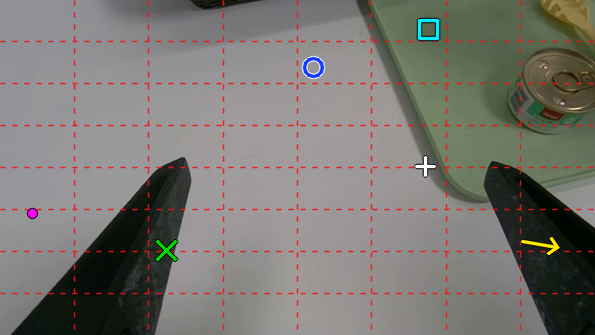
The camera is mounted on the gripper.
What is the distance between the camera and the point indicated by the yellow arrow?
Somewhere near 0.085 m.
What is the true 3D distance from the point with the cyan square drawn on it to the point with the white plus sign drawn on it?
My estimate is 0.154 m.
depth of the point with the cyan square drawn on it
I'd say 0.394 m.
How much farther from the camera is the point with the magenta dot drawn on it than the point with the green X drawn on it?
That's about 0.215 m.
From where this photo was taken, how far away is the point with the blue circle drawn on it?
I'd say 0.378 m.
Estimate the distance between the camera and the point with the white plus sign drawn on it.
The point with the white plus sign drawn on it sits about 0.325 m away.
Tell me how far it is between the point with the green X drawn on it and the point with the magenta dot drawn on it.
It comes to 0.279 m.
